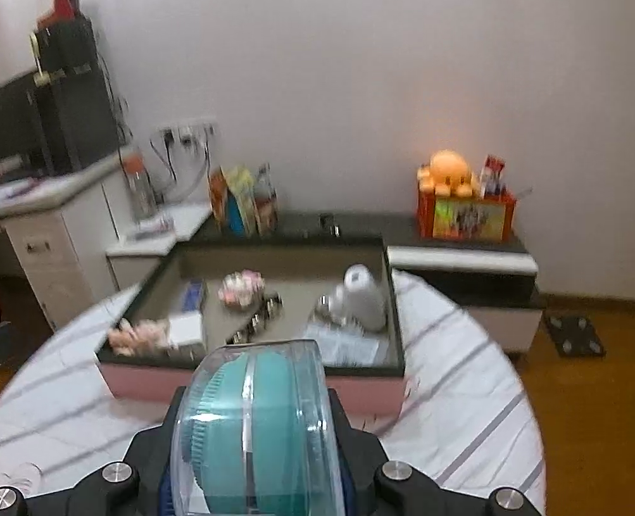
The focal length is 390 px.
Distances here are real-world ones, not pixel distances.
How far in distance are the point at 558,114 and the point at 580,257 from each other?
0.632 meters

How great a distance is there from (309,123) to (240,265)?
3.223 ft

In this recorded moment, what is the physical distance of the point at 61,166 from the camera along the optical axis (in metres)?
1.147

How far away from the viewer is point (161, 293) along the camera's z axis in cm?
45.0

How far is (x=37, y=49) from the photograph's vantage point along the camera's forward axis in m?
0.965

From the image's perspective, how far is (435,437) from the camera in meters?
0.292

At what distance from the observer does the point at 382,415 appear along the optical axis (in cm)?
31.6

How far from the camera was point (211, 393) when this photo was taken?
87mm

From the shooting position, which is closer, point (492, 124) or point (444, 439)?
point (444, 439)

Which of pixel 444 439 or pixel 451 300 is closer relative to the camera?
pixel 444 439

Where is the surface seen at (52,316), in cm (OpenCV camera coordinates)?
(-100.8, 20.6, 123.5)

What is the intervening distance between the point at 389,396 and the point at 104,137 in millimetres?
1424

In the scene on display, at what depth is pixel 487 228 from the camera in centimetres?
125.2

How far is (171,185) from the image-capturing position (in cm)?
150.8

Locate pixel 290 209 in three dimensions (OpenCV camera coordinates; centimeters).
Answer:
(-10.4, -19.1, 152.5)

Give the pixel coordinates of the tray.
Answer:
[314,280]

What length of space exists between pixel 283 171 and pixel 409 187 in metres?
0.477

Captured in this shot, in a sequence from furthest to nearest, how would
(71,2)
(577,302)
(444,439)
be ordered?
(577,302), (71,2), (444,439)
